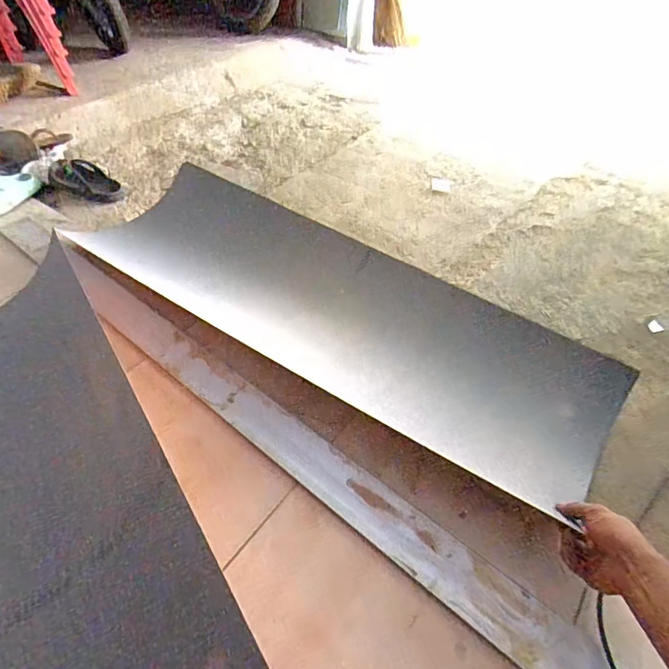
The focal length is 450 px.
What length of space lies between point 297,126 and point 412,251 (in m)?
0.85

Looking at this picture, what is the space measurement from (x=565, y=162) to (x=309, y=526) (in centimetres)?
139.0

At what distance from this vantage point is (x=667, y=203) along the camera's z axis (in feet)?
4.26

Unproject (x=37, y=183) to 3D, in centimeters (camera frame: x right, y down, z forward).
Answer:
(-84.2, -42.9, 128.5)

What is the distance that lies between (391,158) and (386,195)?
24.1 centimetres

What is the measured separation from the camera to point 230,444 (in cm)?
77.2

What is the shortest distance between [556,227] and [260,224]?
2.594 ft

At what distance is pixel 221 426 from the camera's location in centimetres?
78.4

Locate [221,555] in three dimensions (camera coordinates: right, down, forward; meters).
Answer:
(-0.165, 0.325, 0.665)

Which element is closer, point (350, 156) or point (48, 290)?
point (48, 290)

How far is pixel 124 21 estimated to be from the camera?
179.8 centimetres

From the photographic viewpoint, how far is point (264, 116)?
5.732 ft

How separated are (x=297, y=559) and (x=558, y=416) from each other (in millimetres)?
492

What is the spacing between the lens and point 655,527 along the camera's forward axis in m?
0.71

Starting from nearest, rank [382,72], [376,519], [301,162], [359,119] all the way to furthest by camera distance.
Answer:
[376,519], [301,162], [359,119], [382,72]

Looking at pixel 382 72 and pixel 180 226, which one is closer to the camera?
pixel 180 226

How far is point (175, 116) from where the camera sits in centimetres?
170.8

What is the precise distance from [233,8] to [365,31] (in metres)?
0.63

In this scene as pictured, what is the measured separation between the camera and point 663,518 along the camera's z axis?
2.318 ft

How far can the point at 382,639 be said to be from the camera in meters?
0.57

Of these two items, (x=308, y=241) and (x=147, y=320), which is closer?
(x=147, y=320)

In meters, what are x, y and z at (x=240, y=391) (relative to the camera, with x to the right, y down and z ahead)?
(-0.168, 0.102, 0.808)

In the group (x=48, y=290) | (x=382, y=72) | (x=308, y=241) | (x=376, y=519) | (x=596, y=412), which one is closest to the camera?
(x=376, y=519)
